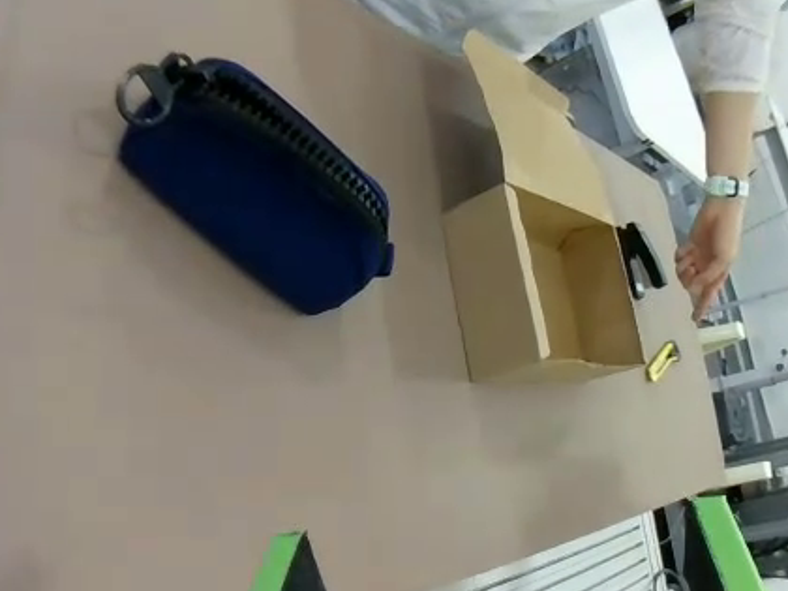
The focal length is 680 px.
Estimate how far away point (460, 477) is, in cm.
62.3
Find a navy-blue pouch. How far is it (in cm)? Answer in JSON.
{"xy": [254, 181], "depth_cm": 43.8}
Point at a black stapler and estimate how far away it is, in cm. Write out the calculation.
Pixel: (642, 257)
Edges: (621, 227), (650, 290)
Size in the image = sqrt((650 - 621)^2 + (290 - 227)^2) = 69 px
True size: about 11.5 cm
Distance = focal length * true size / size in the image = 680 * 11.5 / 69 = 113.3 cm
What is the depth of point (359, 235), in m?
0.478
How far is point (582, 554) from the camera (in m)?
0.993
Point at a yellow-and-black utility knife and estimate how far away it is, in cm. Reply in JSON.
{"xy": [663, 363], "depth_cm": 107.0}
